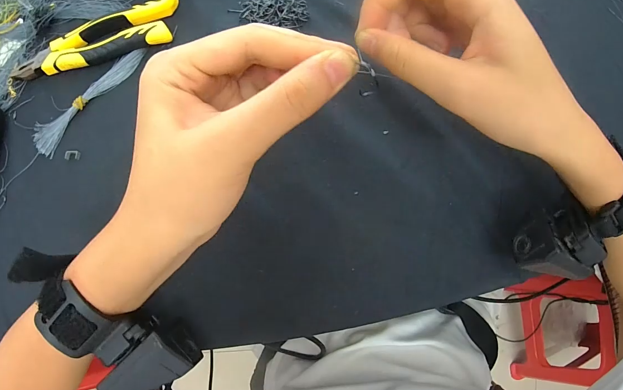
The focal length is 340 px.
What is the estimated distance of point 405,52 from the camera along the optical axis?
0.128m

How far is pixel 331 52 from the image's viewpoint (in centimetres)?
11.9

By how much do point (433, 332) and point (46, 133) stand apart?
0.419 meters

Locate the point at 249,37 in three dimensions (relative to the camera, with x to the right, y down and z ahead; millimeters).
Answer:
(-22, -61, 119)

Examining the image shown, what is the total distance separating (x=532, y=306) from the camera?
75.0 cm

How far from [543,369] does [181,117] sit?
1054 mm

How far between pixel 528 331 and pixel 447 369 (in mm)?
689

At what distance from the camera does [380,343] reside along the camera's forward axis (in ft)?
1.002

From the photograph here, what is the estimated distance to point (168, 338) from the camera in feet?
0.512

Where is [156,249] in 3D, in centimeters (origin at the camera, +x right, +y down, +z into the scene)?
(-6.2, 2.1, 12.7)

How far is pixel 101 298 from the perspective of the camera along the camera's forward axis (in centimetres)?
12.8

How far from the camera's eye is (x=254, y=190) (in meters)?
0.206

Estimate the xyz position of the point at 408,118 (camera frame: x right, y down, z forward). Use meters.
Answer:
(0.064, -0.051, 0.214)

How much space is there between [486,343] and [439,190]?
0.268 m

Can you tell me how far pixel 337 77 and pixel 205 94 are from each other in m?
0.054

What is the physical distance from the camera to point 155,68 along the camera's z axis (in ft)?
0.395

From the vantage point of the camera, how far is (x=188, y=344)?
0.163 metres
